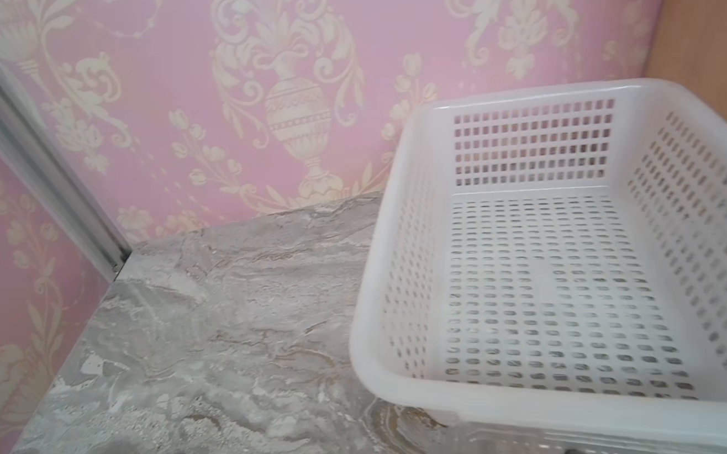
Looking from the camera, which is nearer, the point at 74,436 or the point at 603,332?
the point at 603,332

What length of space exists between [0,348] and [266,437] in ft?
1.08

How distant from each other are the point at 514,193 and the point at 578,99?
0.11 m

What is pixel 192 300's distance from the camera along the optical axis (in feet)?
1.41

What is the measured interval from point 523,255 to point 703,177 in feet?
0.48

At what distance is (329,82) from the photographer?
0.47 metres

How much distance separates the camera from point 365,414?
282 mm

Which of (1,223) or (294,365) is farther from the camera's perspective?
(1,223)

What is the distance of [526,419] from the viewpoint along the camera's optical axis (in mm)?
159

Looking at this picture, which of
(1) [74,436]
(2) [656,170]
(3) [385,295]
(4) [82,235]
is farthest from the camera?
(4) [82,235]

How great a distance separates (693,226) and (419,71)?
0.32 meters

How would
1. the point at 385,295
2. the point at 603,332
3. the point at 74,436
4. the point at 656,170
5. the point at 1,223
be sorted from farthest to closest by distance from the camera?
the point at 1,223 > the point at 656,170 > the point at 74,436 > the point at 603,332 > the point at 385,295

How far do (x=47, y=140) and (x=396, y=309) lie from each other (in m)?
0.49

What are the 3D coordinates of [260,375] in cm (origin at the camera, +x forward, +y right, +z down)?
(33.1, -9.3, 12.7)

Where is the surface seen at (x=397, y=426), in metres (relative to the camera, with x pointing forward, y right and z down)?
(0.271, 0.026, 0.142)

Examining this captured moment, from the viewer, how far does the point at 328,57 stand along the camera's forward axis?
45.8 cm

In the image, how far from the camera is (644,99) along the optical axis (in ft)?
1.22

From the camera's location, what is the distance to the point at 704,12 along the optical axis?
0.36 metres

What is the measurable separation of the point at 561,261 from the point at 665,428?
0.23 meters

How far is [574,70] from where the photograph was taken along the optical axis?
1.569ft

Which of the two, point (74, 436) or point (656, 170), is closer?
point (74, 436)

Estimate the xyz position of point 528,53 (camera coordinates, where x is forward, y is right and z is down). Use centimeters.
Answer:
(46.5, 20.3, -19.6)

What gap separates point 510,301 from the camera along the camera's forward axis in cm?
32.9
